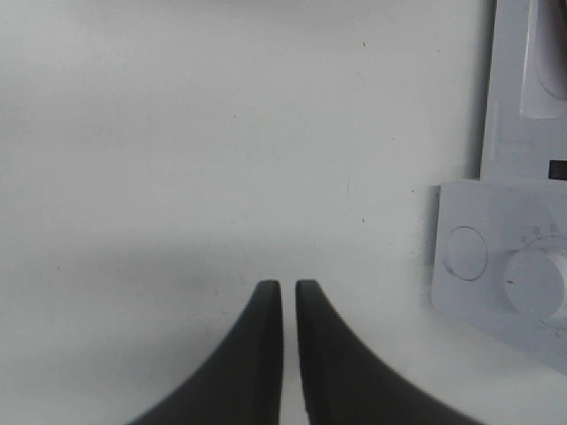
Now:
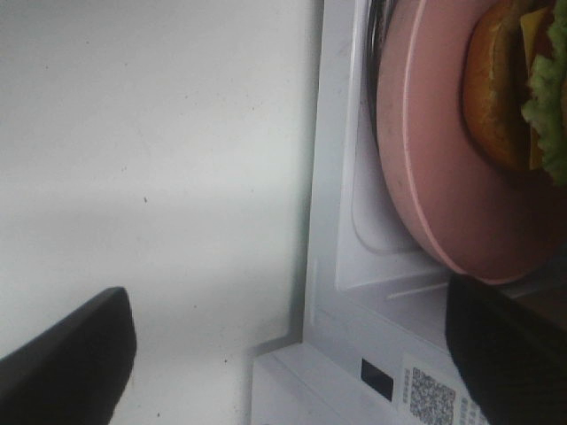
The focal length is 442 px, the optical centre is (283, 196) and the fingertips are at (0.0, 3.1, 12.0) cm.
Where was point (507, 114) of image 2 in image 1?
out of view
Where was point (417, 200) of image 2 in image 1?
out of view
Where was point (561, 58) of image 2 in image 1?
out of view
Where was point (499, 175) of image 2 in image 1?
out of view
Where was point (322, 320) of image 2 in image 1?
[503, 150]
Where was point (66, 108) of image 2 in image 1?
out of view
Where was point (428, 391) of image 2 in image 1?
out of view
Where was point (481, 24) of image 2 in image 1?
out of view
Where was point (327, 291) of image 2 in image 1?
[510, 123]
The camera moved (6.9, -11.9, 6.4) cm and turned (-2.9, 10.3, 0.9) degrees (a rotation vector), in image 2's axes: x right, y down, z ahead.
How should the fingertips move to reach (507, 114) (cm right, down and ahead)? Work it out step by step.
In image 1: out of view, so can't triangulate
Estimated depth: about 24.3 cm
Right of the camera: about 12.1 cm
Down from the camera: about -4.4 cm
From the fingertips = (right, down, depth) - fingertips = (12.1, -4.4, 24.3) - (0.0, 3.1, 12.0) = (12.1, -7.5, 12.3) cm
Between the fingers? no
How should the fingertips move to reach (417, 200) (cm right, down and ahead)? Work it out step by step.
In image 1: out of view, so can't triangulate
Estimated depth: about 20.6 cm
Right of the camera = (x - centre x) * depth / focal length = (417 - 283) * 20.6 / 442 = 6.2 cm
Down from the camera = (y - centre y) * depth / focal length = (200 - 196) * 20.6 / 442 = 0.2 cm
From the fingertips = (right, down, depth) - fingertips = (6.2, 0.2, 20.6) - (0.0, 3.1, 12.0) = (6.2, -2.9, 8.6) cm
Between the fingers? no
